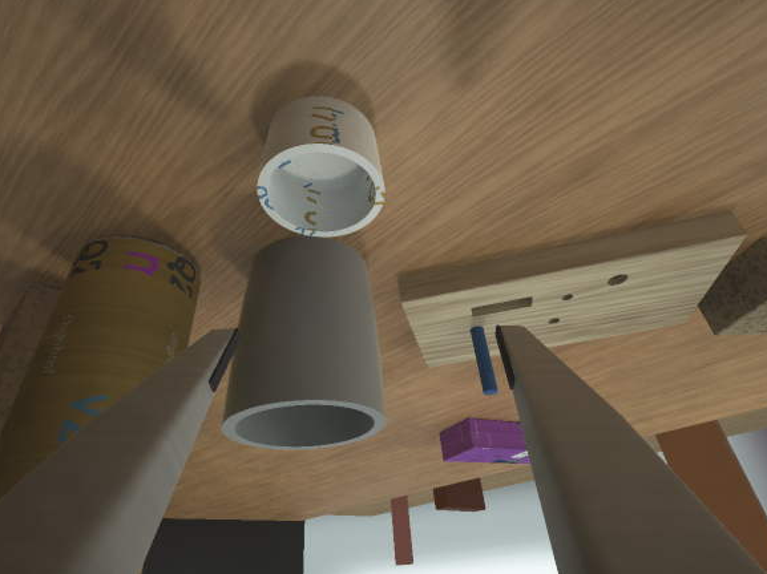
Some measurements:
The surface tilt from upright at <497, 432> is 0 degrees.
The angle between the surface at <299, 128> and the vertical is 3 degrees.
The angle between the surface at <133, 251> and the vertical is 0 degrees.
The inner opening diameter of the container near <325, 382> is 5.7 centimeters.
